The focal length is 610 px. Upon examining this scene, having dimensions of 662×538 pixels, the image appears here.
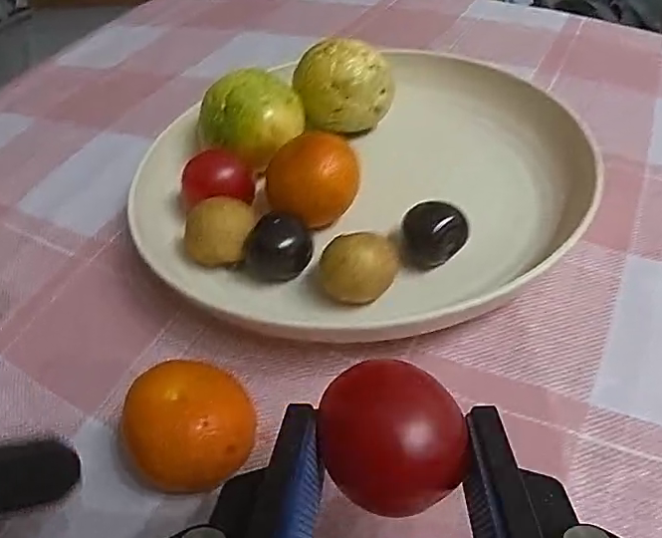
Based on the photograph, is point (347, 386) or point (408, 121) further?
point (408, 121)

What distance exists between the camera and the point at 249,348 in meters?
0.216

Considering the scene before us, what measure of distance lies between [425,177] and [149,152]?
12.7 centimetres

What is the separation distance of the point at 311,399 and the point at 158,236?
0.097 metres

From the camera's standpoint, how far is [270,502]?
0.088 meters

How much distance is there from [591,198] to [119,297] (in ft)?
0.626

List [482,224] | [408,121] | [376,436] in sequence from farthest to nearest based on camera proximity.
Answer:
1. [408,121]
2. [482,224]
3. [376,436]

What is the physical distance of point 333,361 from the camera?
0.207 m

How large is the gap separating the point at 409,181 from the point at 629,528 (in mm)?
174

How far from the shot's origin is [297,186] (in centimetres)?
23.1

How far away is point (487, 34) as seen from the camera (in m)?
0.396

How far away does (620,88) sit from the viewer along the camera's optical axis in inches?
12.81

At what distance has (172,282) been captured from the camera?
0.673 feet

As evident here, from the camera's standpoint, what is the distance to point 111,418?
200 millimetres

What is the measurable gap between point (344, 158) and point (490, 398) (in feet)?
0.349

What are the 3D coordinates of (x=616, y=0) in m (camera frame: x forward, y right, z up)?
(1.369, 0.736, 0.716)

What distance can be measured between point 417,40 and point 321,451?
0.345m

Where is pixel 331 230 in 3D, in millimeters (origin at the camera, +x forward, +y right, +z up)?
(251, 0, 16)

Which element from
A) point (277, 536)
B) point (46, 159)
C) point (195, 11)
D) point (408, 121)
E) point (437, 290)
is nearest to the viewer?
point (277, 536)

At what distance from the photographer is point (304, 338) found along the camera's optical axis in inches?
7.72

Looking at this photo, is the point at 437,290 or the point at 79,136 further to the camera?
the point at 79,136

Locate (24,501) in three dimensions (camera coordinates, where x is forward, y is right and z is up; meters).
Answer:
(0.121, -0.072, -0.052)

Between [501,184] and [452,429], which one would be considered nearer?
[452,429]
